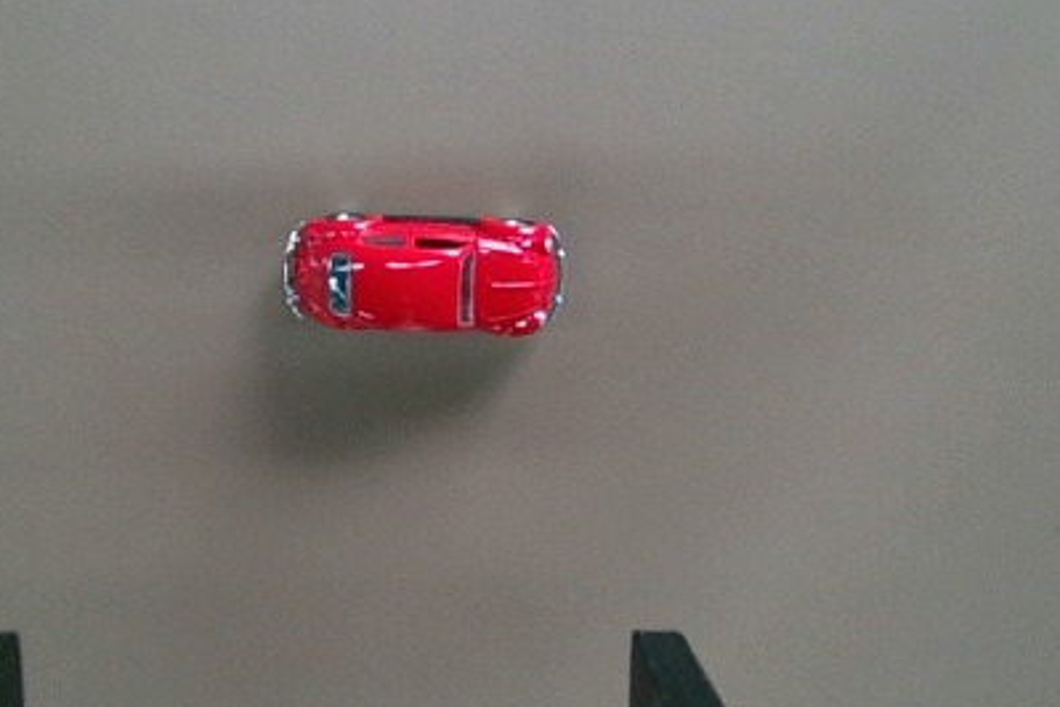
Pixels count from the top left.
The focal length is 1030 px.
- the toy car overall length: 11.0 centimeters
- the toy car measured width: 4.6 centimeters
